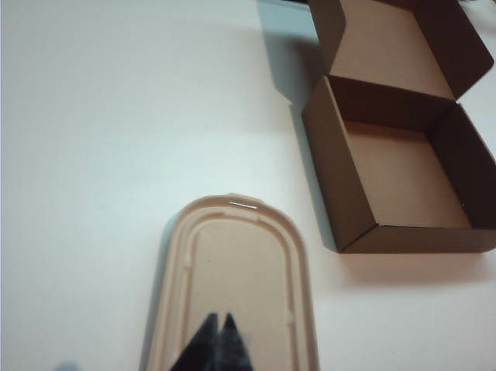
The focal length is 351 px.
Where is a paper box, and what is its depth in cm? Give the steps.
Position in the image: (399, 165)
Edge pixels: (305, 126), (474, 126)
Size in pixels = 474 - 305 = 169 px
Real size ≈ 21.8 cm
Depth = focal length · real size / size in pixels = 351 · 21.8 / 169 = 45.3 cm
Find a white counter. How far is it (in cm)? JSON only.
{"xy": [101, 115], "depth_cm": 33.4}
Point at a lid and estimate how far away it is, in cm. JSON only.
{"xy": [232, 286], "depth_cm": 28.7}
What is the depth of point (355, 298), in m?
0.321
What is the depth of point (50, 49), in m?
0.357
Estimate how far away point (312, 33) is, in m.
0.551
